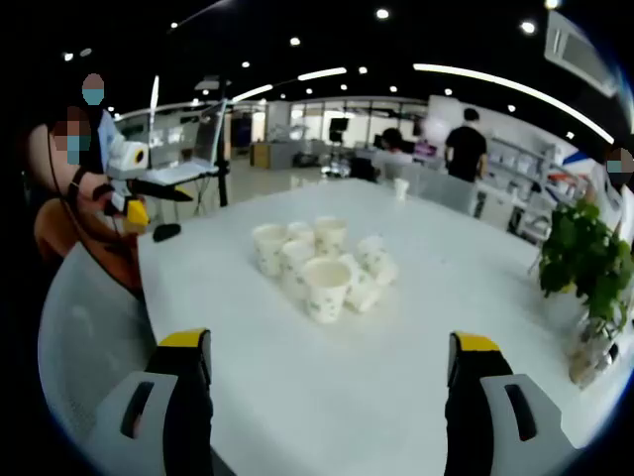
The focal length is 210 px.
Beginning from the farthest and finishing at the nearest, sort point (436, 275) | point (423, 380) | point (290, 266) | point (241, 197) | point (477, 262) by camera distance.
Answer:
point (241, 197) > point (477, 262) > point (436, 275) > point (290, 266) > point (423, 380)

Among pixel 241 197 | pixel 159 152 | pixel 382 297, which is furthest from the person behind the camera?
pixel 159 152

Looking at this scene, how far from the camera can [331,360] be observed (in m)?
0.25

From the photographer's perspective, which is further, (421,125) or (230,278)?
(421,125)

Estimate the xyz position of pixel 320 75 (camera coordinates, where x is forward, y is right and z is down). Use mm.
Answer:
(3543, -162, -3624)

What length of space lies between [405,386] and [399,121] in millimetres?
5821

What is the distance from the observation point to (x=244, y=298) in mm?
337

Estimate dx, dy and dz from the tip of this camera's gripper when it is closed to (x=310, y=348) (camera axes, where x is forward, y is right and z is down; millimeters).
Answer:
(138, -35, 94)

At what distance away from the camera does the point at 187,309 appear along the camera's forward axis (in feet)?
0.95

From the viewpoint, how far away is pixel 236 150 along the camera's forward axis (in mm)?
4888

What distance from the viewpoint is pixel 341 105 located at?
16.224ft

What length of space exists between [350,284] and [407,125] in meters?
5.65

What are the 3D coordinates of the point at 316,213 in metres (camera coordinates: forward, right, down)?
(0.704, -0.038, -0.094)

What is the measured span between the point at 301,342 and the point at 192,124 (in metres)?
5.99

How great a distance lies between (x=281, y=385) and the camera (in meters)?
0.21

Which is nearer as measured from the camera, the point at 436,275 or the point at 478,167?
the point at 436,275

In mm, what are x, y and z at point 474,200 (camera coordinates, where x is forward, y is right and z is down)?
(882, 756, -211)

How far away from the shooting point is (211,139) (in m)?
0.57

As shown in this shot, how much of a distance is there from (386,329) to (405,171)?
1.03 meters

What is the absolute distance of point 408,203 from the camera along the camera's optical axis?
0.92 m

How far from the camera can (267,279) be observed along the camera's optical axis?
39.1 cm

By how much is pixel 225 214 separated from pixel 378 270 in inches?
21.01

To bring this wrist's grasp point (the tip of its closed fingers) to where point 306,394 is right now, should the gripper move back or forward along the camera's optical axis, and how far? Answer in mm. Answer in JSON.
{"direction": "forward", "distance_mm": 75}

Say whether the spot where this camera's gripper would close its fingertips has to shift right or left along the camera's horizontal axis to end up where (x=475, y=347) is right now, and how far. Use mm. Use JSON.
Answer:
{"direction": "right", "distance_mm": 61}

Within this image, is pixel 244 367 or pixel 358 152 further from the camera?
pixel 358 152

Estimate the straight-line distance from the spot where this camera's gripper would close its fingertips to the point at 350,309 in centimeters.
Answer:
22.0

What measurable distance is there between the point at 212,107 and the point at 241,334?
773 mm
